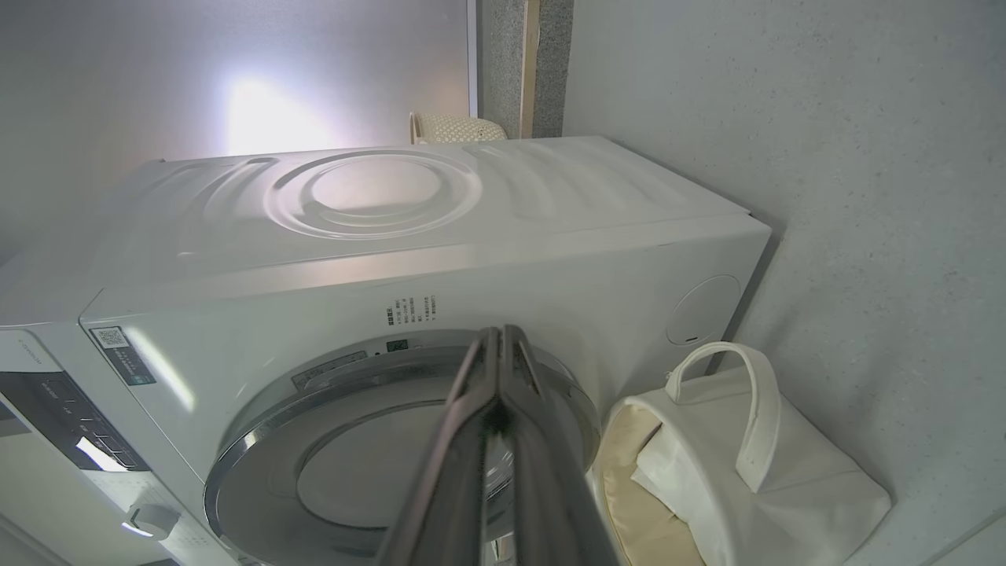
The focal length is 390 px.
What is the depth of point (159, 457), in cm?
34.9
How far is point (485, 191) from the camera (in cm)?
47.6
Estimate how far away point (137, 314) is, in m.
0.27
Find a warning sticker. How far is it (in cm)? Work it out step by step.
Position in the image: (410, 309)
Opposite edges: (384, 313), (437, 308)
Size in pixels = √((437 − 384)² + (313 − 308)²) = 53 px
Physical size ≈ 4.4 cm
Distance = focal length × physical size / size in pixels = 390 × 4.4 / 53 = 32.4 cm
